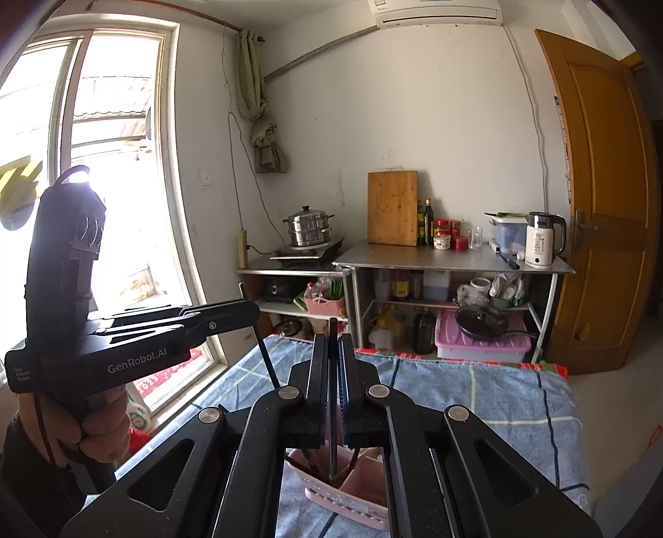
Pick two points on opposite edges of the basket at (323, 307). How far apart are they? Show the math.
True span ≈ 21.9 cm
Opposite edges: (306, 307), (345, 308)
Span in pixels = sqrt((345 - 306)^2 + (308 - 307)^2) = 39 px
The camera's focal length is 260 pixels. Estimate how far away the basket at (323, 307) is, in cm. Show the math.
Distance = focal length * true span / span in pixels = 260 * 21.9 / 39 = 146.0 cm
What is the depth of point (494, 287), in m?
1.23
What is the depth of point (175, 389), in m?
1.23
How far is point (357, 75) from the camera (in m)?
1.25
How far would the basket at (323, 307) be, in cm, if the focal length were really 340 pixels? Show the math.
Distance = focal length * true span / span in pixels = 340 * 21.9 / 39 = 190.9 cm
